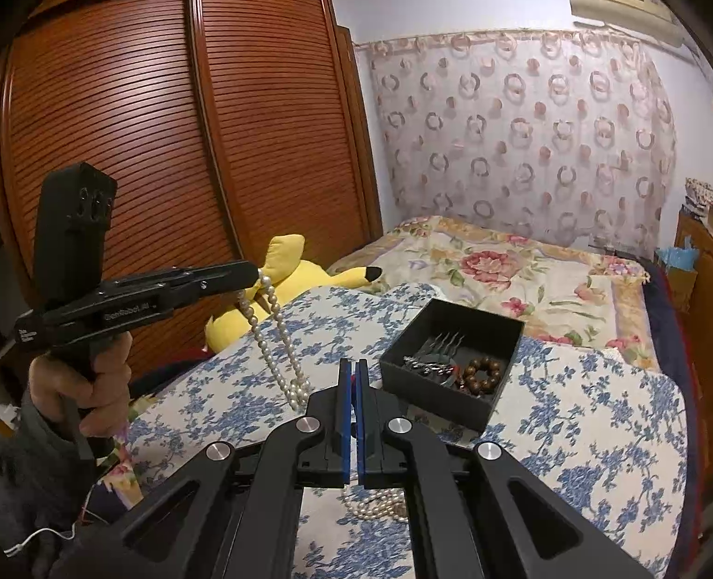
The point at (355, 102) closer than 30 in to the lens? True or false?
False.
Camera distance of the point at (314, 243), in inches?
Roughly 48.0 in.
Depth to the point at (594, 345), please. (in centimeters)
Roughly 59.8 cm.
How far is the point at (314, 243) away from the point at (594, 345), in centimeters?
Roughly 112.3 cm.
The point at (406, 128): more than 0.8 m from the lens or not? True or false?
True.
